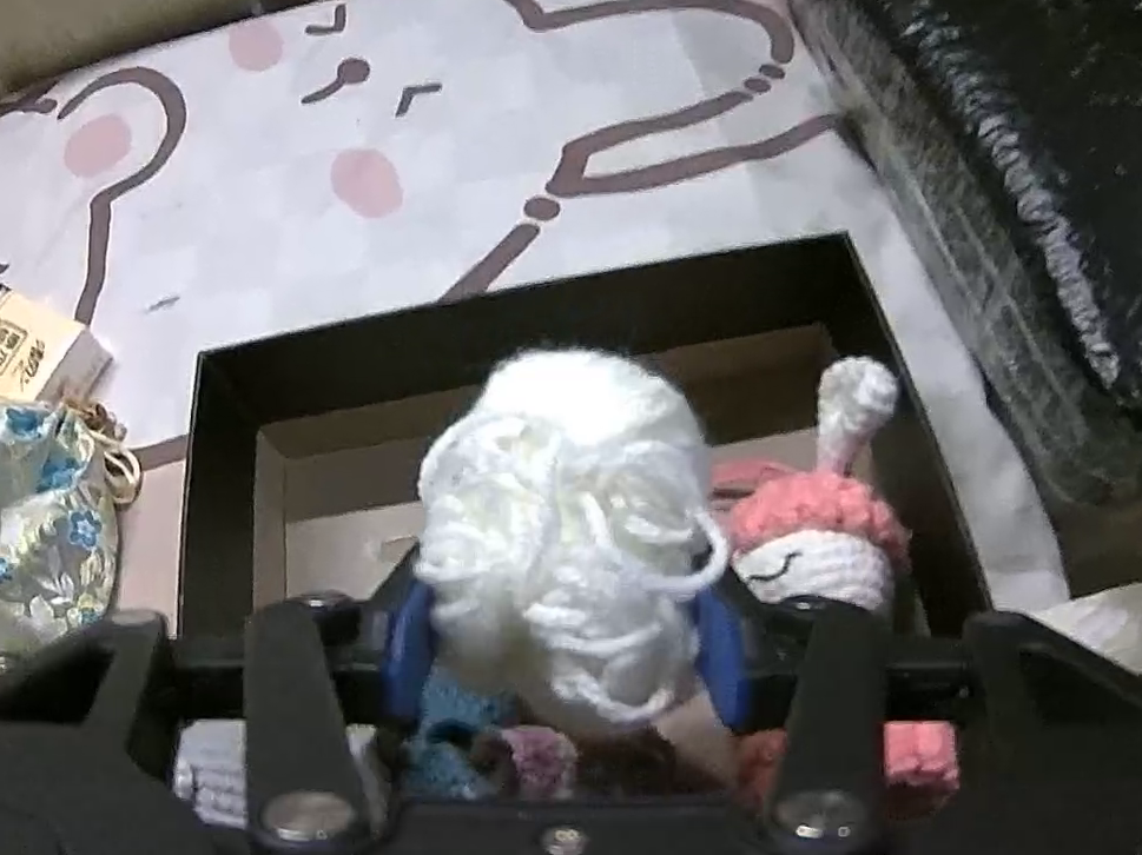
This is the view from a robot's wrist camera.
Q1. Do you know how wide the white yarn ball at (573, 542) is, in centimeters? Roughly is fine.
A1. ~4 centimeters.

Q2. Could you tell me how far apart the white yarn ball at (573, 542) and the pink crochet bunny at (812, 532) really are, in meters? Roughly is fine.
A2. ~0.12 meters.

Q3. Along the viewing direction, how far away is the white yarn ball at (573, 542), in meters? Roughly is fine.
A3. ~0.12 meters.

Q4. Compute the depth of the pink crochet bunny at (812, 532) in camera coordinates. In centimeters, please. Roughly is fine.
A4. ~22 centimeters.

